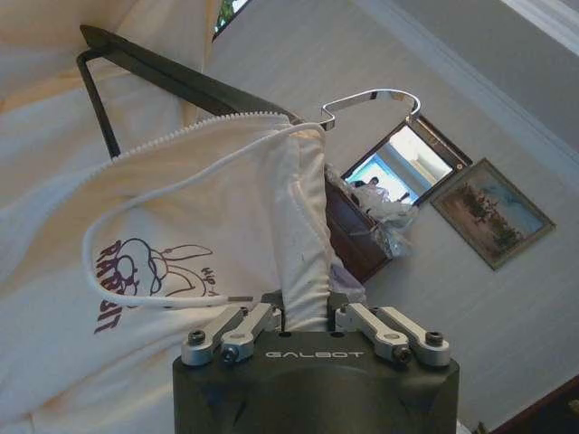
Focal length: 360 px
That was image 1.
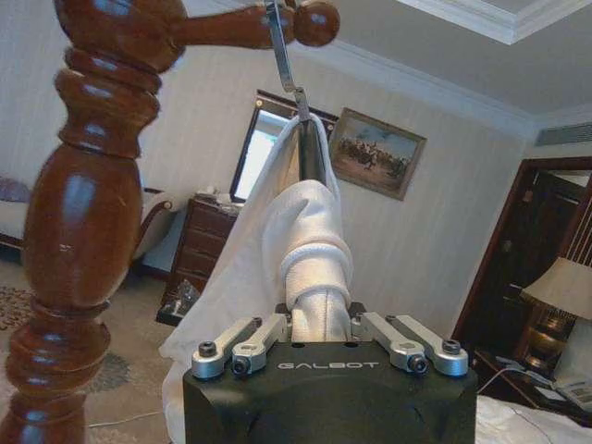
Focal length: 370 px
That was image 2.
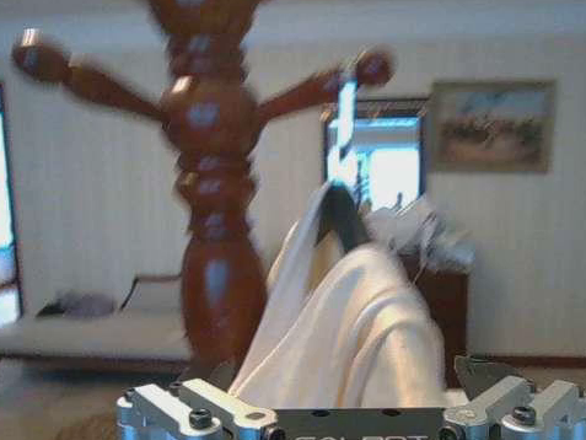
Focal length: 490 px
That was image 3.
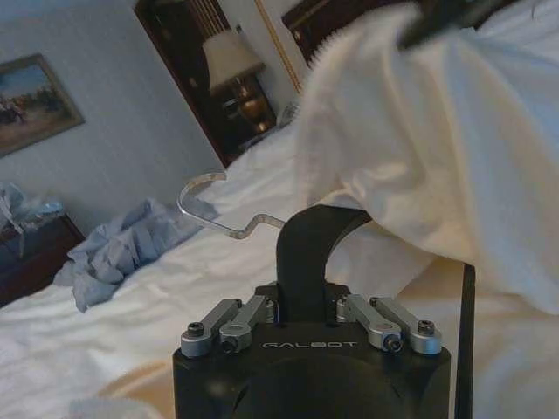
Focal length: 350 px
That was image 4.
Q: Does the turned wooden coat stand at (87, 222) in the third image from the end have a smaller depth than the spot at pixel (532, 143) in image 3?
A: yep
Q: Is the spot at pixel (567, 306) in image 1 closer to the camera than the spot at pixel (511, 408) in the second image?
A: nope
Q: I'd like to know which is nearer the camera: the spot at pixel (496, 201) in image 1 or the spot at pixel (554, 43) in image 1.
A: the spot at pixel (554, 43) in image 1
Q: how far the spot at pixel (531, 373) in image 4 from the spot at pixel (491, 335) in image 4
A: roughly 0.03 meters
